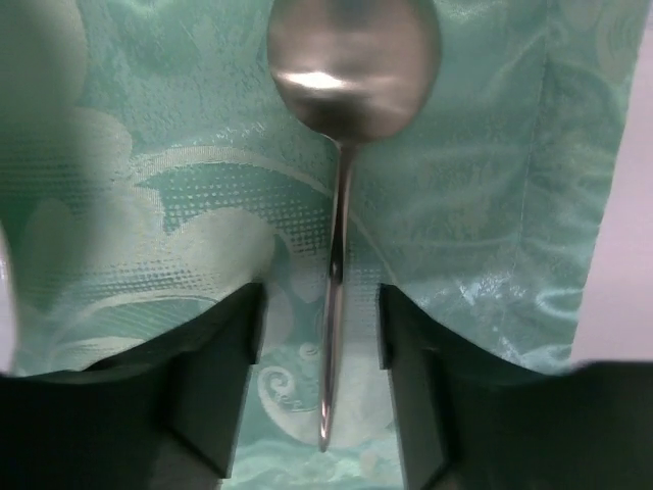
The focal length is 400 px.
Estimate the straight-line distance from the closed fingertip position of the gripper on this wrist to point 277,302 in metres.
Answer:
0.018

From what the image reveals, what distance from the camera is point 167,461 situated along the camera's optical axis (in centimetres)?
7.4

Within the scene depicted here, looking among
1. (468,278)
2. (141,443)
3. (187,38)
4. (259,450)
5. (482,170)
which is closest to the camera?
(141,443)

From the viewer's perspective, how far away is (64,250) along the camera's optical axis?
140 mm

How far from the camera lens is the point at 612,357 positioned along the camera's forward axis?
0.578ft

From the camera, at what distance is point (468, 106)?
12.1cm

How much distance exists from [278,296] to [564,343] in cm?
12.3

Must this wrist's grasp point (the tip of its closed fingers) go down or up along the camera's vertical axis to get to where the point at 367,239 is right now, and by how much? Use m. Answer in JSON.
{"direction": "up", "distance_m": 0.020}

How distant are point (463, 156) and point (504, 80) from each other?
0.025 m

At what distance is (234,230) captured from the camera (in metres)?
0.137

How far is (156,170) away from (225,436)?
8.3 cm

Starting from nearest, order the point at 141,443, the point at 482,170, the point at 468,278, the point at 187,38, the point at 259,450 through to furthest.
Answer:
the point at 141,443 → the point at 187,38 → the point at 482,170 → the point at 468,278 → the point at 259,450

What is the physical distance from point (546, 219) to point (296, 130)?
0.302ft

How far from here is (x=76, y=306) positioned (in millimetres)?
152

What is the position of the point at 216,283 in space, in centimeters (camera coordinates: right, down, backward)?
(-4.4, 1.5, -14.8)

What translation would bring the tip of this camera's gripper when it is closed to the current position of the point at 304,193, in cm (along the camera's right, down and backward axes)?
(-0.4, -3.5, 1.7)

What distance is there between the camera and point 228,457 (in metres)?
0.115

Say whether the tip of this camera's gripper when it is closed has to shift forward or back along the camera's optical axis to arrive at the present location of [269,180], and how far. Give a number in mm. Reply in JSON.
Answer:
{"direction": "back", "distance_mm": 20}

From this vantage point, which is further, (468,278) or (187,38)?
(468,278)

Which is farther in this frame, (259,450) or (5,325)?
(259,450)

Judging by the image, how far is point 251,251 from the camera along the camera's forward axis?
142 millimetres

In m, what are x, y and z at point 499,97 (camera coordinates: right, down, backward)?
(0.049, -0.044, -0.120)

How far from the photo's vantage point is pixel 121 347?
16.4 centimetres

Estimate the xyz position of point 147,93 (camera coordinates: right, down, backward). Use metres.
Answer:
(-0.055, -0.044, -0.117)

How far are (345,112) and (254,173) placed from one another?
36mm

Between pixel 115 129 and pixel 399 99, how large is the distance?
86 mm
